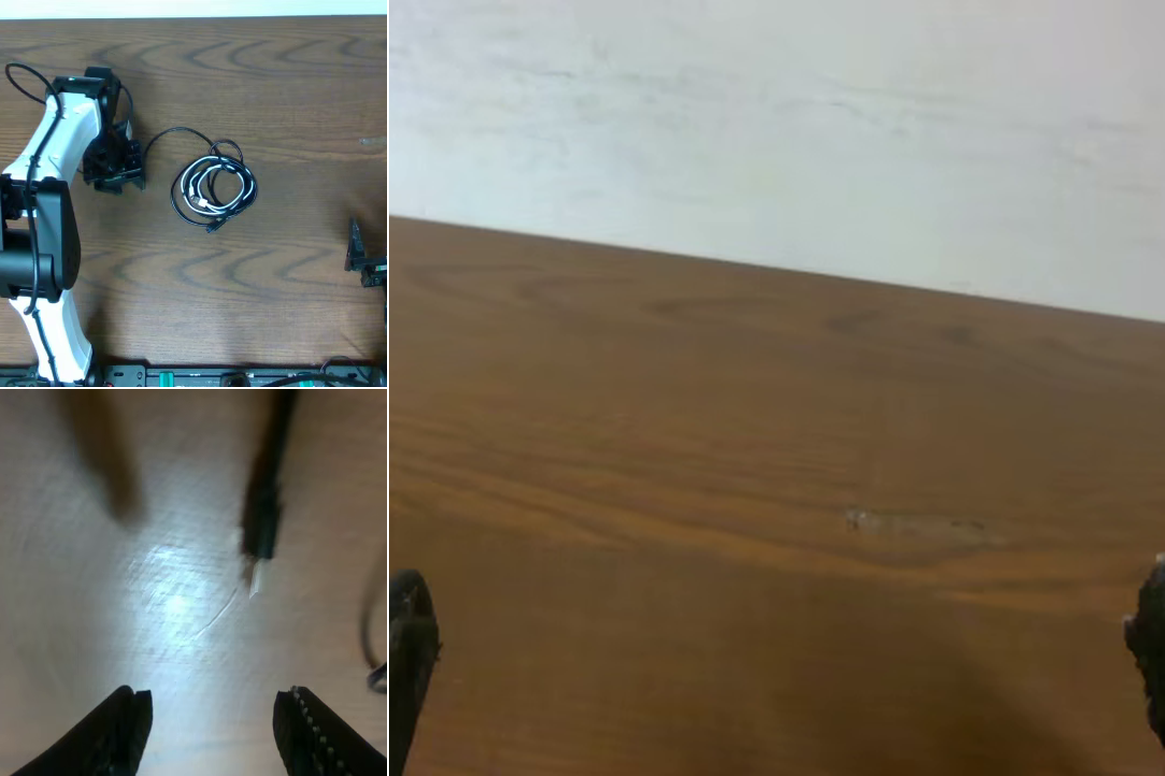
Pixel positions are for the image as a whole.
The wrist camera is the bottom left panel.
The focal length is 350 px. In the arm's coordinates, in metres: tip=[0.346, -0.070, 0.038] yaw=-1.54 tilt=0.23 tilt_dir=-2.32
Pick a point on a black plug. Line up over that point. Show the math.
Black plug: at (259, 524)
Spot straight below the gripper: (190, 598)
Gap right in the picture ≈ 0.025 m
Gap up in the picture ≈ 0.030 m
Picture right, in the arm's axes = (cos(yaw), sin(yaw)) = (cos(-1.54), sin(-1.54)) = (0.031, -1.000)
Picture up, in the arm's axes = (-sin(yaw), cos(yaw)) = (1.000, 0.031)
Move = gap right · picture right + gap up · picture up = 0.025 · (0.031, -1.000) + 0.030 · (1.000, 0.031) = (0.031, -0.024) m
Goal = tip + move = (0.346, -0.070) + (0.031, -0.024) = (0.377, -0.094) m
Distance to move = √(0.031² + (-0.024)²) = 0.039 m
Already lined up (within 0.02 m)? 0.039 ≥ 0.02, so no
